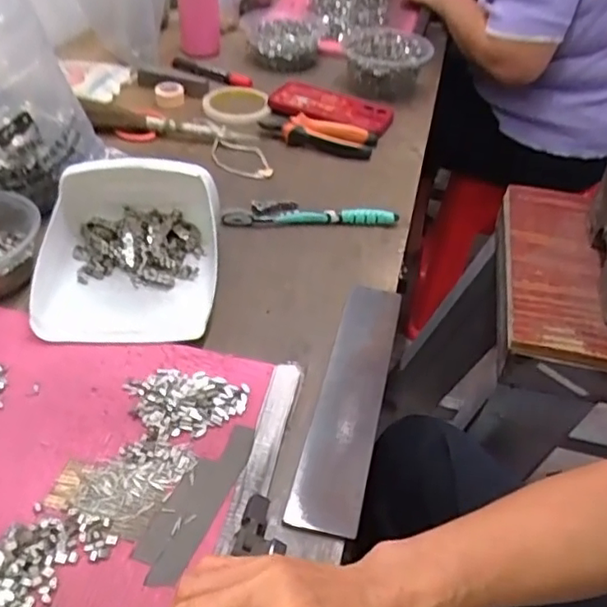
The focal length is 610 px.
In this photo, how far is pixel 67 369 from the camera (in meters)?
0.479

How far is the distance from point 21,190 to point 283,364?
0.319 metres

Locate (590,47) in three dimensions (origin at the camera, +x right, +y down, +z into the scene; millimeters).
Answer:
(484, -431, 1027)

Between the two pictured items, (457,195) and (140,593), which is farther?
(457,195)

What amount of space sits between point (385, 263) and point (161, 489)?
316 millimetres

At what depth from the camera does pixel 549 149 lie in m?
1.165

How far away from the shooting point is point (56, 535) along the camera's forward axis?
0.380 metres

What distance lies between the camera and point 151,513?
0.396 metres

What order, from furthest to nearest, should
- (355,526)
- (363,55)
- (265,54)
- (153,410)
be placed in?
(265,54) > (363,55) > (153,410) > (355,526)

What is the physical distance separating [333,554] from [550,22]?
0.950m

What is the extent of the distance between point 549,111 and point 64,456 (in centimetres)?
102.9

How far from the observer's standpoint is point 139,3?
36.20 inches

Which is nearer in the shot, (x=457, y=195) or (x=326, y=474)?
(x=326, y=474)

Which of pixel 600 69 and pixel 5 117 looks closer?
pixel 5 117

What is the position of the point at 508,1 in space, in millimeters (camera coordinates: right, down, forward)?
(346, -509, 1026)

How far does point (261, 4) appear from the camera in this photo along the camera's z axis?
1.136m

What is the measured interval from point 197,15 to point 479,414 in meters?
0.768

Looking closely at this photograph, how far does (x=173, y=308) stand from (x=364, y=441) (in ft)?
0.672

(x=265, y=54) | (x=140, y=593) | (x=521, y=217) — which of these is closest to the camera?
(x=140, y=593)

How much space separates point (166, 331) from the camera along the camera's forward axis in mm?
515

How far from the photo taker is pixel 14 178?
0.584 m

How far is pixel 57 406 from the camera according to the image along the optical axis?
0.456 meters

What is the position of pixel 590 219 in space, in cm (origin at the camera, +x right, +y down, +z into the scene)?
(34.7, -10.2, 73.7)
